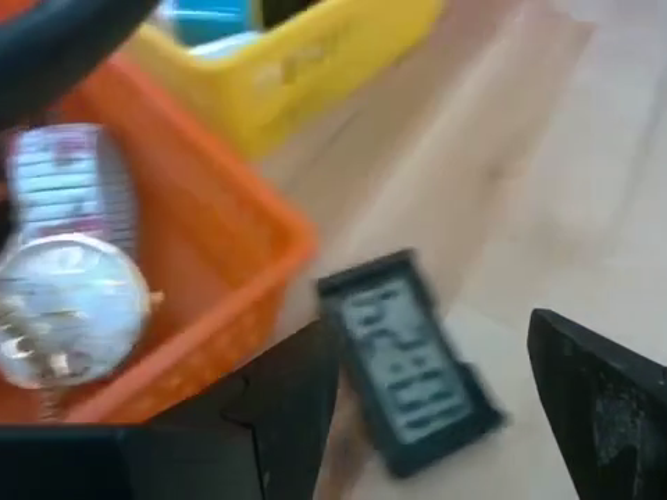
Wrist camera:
**gripper to the orange basket @ [227, 242]: go left or go right?
A. right
B. left**
B. left

**What forward advance puts the fingertips level with the yellow basket @ [254, 92]?
A. 0.07 metres
B. 0.14 metres
C. 0.29 metres**
A. 0.07 metres

**If the end effector travels 0.01 metres straight along where it's pointed, does it stop short of the orange basket @ [227, 242]?
A. Yes
B. No**
A. Yes

**So is the yellow basket @ [254, 92] left of the fingers, or right of them?
A. right
B. left**
B. left

